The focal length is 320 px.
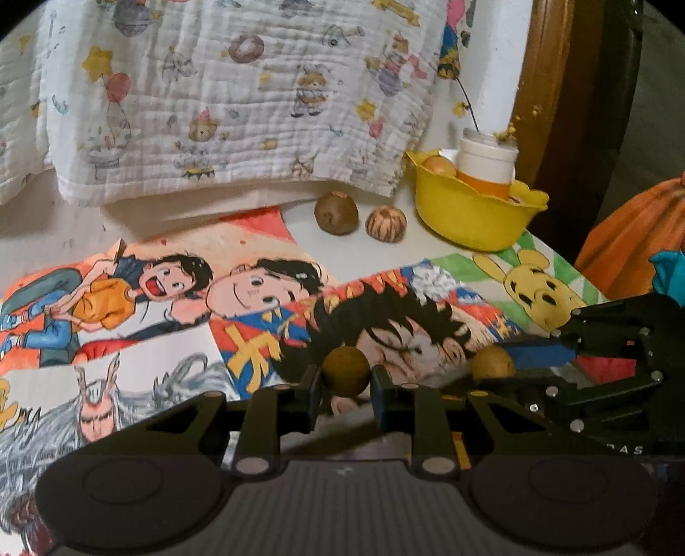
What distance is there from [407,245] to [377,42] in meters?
0.27

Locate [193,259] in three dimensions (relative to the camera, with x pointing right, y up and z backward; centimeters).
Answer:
(-16.6, 4.0, -31.8)

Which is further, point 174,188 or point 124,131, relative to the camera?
point 174,188

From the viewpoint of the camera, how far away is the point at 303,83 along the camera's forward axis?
0.29 meters

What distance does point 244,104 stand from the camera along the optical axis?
266 mm

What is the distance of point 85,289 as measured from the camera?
245 mm

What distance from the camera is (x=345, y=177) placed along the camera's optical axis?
1.272ft

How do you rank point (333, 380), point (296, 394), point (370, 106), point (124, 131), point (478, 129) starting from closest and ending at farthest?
point (296, 394) → point (333, 380) → point (124, 131) → point (370, 106) → point (478, 129)

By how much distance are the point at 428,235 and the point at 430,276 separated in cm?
11.1

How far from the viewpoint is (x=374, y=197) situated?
0.47 metres

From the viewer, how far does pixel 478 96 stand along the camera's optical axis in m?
0.46

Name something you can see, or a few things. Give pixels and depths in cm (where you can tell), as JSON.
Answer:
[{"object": "striped fruit", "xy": [385, 223], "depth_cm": 38.9}, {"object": "small round brown fruit", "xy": [346, 371], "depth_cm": 14.6}, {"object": "printed cloth", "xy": [235, 107], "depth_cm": 26.3}, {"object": "yellow bowl", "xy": [470, 213], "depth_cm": 37.0}, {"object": "orange cloth", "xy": [633, 247]}]

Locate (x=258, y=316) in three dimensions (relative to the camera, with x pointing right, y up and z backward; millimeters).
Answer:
(-75, -18, -267)

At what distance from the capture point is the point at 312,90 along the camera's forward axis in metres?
0.30

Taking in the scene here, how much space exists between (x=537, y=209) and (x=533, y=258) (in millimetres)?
109

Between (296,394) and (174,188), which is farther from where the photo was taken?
(174,188)

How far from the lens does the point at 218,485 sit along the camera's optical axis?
0.05 m

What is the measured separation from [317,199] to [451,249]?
0.20 meters
